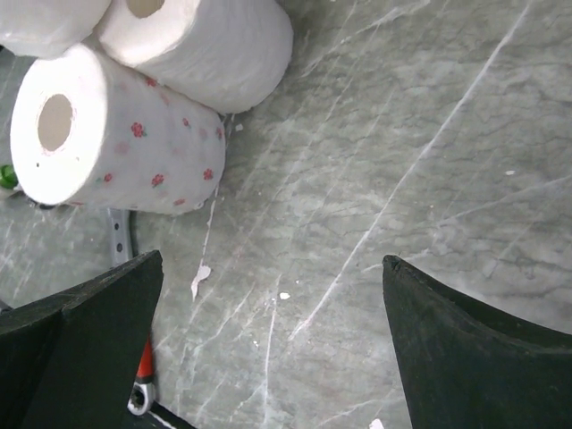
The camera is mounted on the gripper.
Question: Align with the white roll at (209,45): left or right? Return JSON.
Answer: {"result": "left"}

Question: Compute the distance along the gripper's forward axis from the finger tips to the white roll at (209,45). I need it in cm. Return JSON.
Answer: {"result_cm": 15.3}

